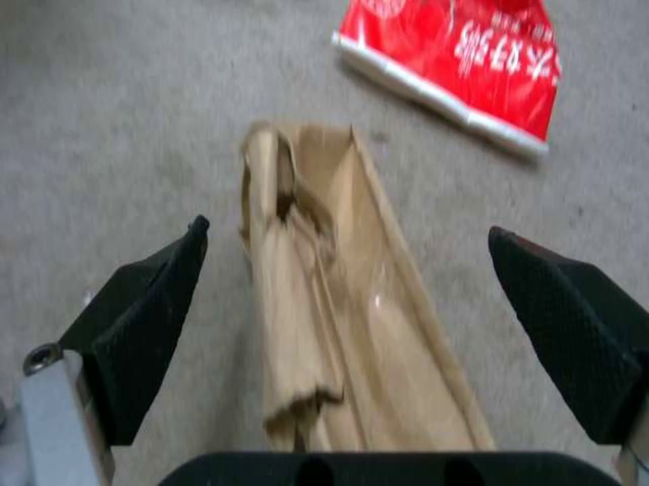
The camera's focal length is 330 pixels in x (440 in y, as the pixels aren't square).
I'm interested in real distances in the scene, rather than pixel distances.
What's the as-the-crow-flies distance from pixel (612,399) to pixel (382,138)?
Roughly 7.2 in.
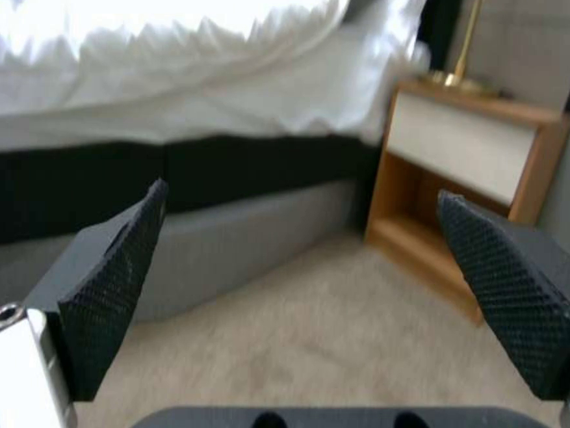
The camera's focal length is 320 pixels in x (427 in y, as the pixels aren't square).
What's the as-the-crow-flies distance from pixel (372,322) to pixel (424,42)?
Roughly 30.1 in.
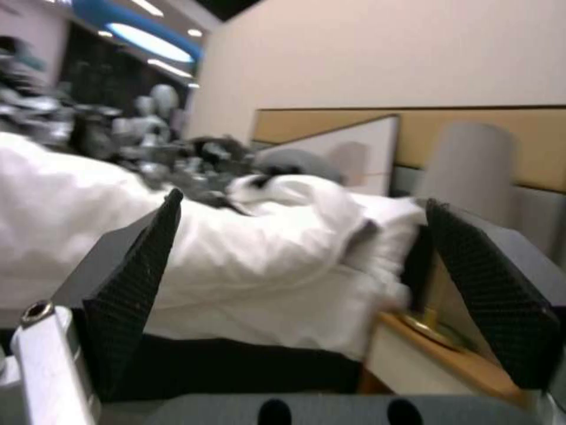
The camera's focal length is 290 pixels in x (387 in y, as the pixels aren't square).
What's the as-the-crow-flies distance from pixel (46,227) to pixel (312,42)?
Roughly 78.5 in.
